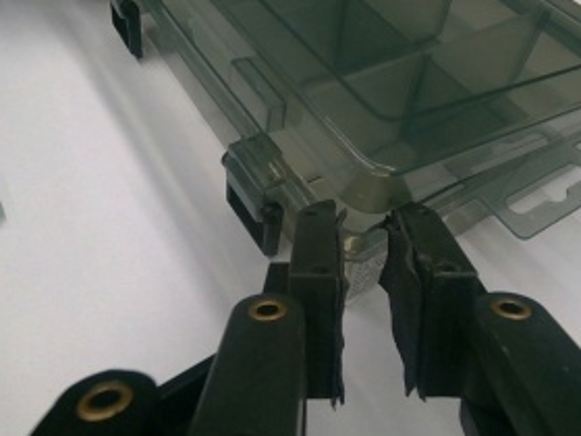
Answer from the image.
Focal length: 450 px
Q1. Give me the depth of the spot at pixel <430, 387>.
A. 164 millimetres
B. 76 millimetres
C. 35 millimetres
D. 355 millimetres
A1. B

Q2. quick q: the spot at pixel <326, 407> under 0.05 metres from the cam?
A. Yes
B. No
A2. B

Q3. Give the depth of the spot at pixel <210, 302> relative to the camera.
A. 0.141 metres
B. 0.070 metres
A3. A

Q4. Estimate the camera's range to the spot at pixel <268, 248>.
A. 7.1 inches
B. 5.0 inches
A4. B

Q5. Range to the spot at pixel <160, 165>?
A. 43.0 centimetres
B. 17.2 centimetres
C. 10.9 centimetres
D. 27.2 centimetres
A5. B

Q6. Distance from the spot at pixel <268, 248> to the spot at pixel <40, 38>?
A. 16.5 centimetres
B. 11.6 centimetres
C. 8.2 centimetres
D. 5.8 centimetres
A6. A

